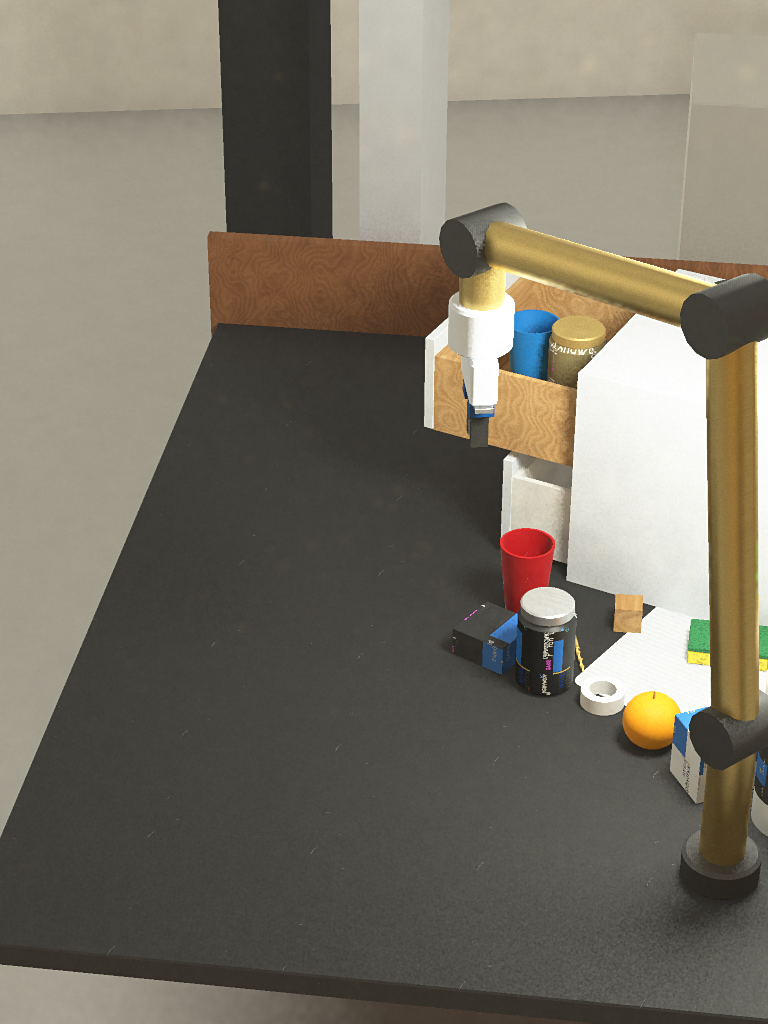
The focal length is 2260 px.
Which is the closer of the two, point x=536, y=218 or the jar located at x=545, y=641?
jar located at x=545, y=641
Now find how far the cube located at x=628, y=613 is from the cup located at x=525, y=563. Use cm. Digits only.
14
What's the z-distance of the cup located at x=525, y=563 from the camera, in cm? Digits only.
271
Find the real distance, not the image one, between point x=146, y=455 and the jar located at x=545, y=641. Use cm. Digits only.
188
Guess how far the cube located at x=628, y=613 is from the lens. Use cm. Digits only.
273
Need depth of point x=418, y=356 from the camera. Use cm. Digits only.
334
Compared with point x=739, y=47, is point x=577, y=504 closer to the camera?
Yes.
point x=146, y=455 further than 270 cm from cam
Yes.
